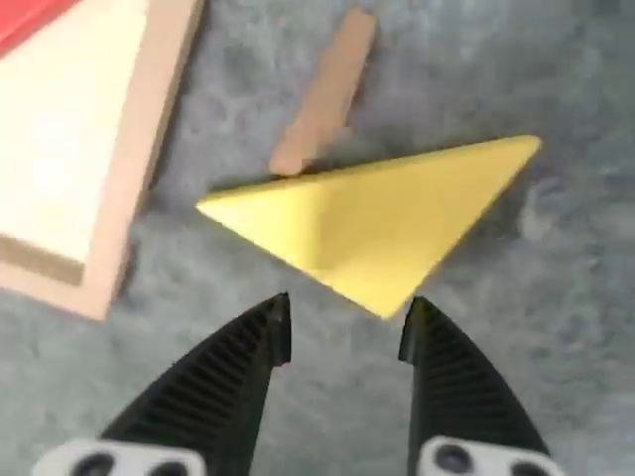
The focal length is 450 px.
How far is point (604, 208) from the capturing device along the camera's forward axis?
132mm

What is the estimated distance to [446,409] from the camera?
86 mm

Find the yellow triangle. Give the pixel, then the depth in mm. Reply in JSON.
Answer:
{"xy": [372, 223], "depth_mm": 127}

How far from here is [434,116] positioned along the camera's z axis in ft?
0.407

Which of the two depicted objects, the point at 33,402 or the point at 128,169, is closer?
the point at 128,169

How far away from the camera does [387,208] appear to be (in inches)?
4.94

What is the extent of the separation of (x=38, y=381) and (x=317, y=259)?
0.395ft

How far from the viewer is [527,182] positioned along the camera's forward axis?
0.130 metres

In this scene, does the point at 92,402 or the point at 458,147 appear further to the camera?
the point at 92,402

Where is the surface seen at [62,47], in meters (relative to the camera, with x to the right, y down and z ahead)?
(-0.068, -0.049, 0.116)

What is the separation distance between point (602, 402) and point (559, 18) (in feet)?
0.429

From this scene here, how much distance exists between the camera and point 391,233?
128 mm

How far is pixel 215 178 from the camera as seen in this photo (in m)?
0.133

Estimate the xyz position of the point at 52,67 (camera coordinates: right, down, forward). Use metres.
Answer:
(-0.072, -0.045, 0.118)

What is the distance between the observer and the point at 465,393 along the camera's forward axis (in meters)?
0.090

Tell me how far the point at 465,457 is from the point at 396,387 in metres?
0.090

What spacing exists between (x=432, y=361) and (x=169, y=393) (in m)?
0.055
